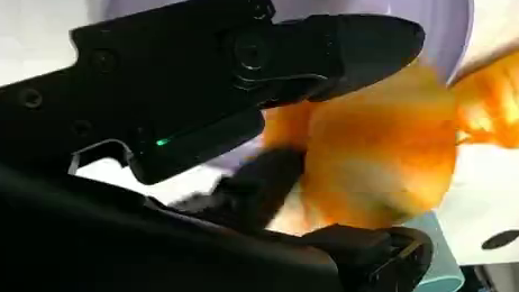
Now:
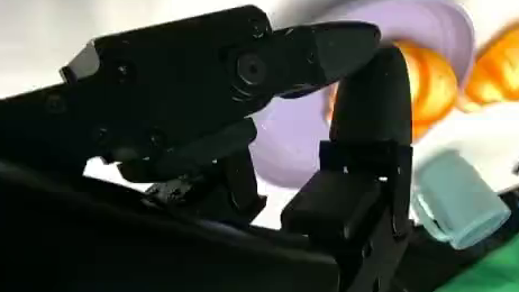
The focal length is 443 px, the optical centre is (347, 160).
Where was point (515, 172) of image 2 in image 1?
[483, 247]
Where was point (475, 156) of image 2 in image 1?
[444, 209]
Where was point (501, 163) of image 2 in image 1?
[471, 229]
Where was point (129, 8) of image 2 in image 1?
out of view
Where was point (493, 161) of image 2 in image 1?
[463, 222]
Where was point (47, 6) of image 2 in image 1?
out of view
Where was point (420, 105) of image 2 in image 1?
hidden
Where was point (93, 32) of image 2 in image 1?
out of view
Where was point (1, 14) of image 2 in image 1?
out of view
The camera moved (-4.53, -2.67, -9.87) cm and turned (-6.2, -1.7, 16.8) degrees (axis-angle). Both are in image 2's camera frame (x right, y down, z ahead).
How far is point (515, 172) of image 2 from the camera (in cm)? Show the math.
Same point in image 1: (483, 247)
Lens distortion: small
With the camera's turn undone = (483, 247) rotated by (6.2, 1.7, -16.8) degrees = (508, 155)
Disparity in y = 155 - 172 = -17 px
Pixels from centre = 155 - 160 = -5 px
Depth = (focal length × move down - pixels from centre × move ahead) / disparity = (443 × (-2.67) - (-5) × (-9.87)) / (-17) = (-1182.81 - 49.35) / (-17) = -1232.16 / (-17) = 72.5 cm
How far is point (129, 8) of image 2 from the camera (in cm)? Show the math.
Same point in image 1: out of view, so can't triangulate
Estimated depth ≈ 21.6 cm
